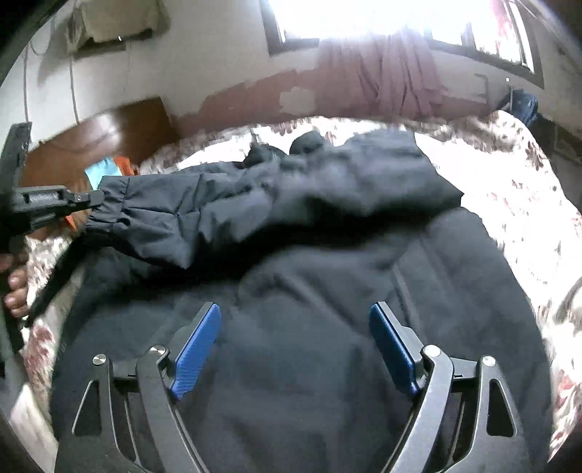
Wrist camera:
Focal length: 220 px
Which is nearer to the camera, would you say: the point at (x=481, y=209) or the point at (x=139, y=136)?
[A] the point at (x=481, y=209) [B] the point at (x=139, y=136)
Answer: [A]
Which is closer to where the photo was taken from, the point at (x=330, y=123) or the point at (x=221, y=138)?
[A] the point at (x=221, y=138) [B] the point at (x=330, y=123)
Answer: [B]
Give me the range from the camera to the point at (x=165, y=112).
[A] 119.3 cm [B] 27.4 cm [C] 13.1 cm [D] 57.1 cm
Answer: [A]
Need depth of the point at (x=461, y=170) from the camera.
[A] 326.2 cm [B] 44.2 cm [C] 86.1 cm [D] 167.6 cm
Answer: [B]
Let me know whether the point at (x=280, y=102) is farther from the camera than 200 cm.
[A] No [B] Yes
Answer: [A]
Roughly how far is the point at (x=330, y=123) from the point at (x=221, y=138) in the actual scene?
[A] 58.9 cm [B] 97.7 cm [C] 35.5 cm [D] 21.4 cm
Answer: [A]
